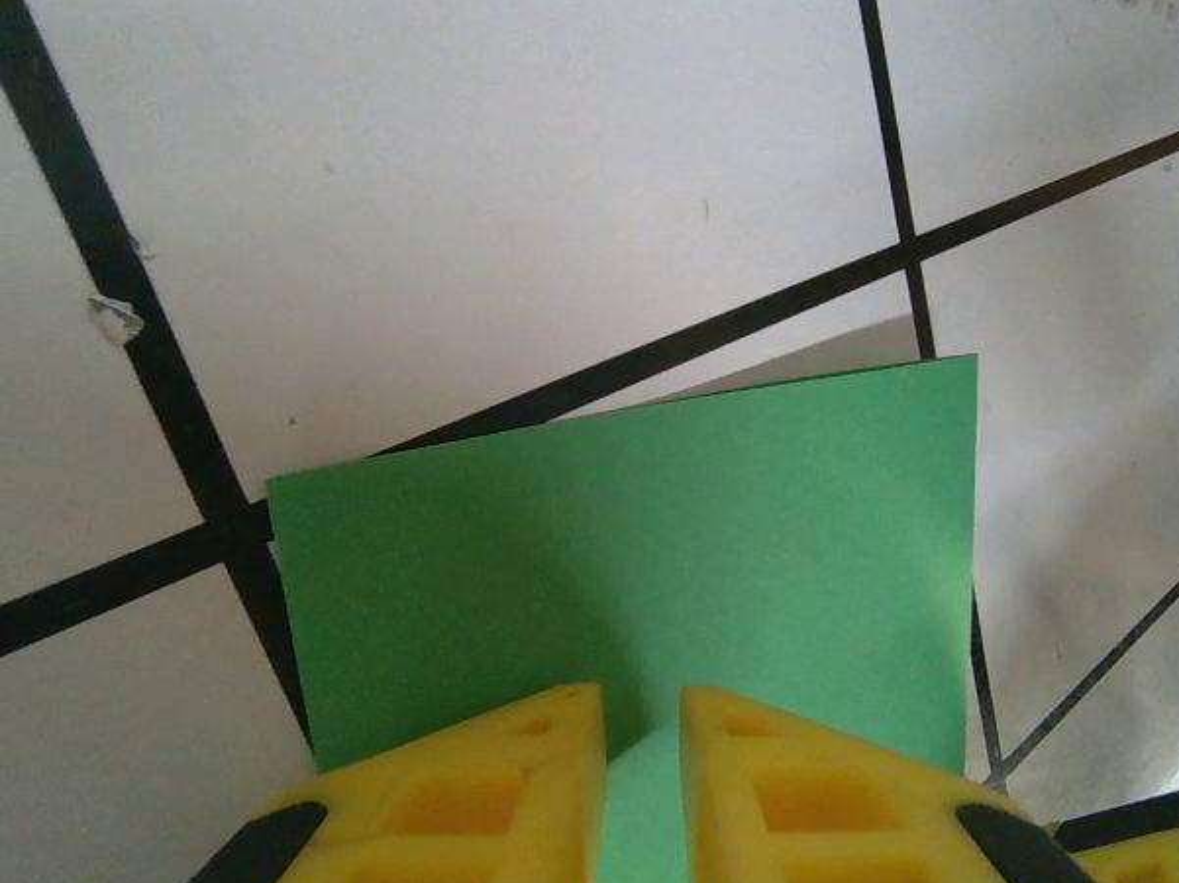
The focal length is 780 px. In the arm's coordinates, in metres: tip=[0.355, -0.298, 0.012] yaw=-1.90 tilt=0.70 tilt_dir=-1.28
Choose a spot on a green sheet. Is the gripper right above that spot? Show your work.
Green sheet: pixel (766, 542)
Going straight down, the gripper lands at: (629, 718)
Offset right in the image ≈ 0.021 m
Offset up in the image ≈ 0.020 m
Image right, in the arm's axes = (cos(yaw), sin(yaw)) = (cos(-1.90), sin(-1.90)) = (-0.323, -0.946)
Image up, in the arm's axes = (-sin(yaw), cos(yaw)) = (0.946, -0.323)
Move = offset right · image right + offset up · image up = 0.021 · (-0.323, -0.946) + 0.020 · (0.946, -0.323) = (0.012, -0.026) m
New position = tip + move = (0.355, -0.298) + (0.012, -0.026) = (0.367, -0.324) m
Distance to move = √(0.012² + (-0.026)²) = 0.029 m
Lined up (within 0.02 m)? 0.029 ≥ 0.02, so no
